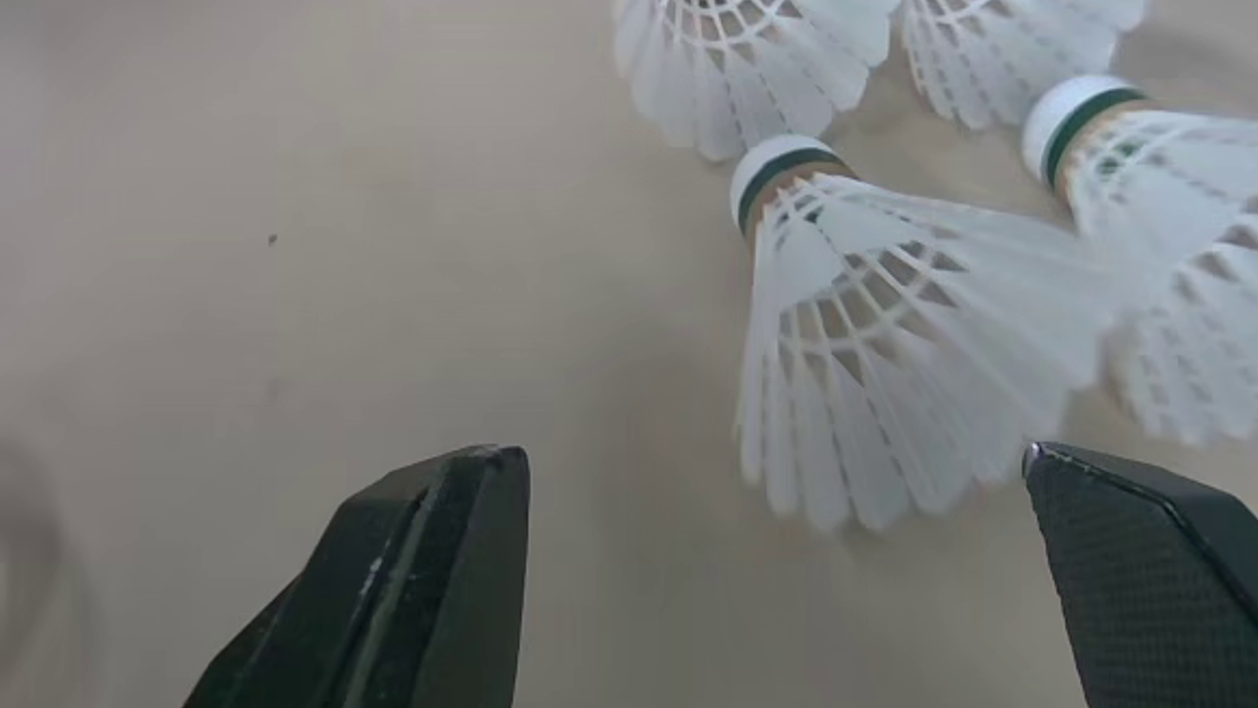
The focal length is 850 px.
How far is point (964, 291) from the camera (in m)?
0.15
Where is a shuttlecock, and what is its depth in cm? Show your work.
Location: (758, 1)
Endpoints: (616, 15), (890, 15)
Apparent span = 890 - 616 = 274 px
Real span: about 6.4 cm
Depth = focal length * real span / apparent span = 850 * 6.4 / 274 = 19.9 cm
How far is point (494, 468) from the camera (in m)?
0.08
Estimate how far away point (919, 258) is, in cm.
15.0
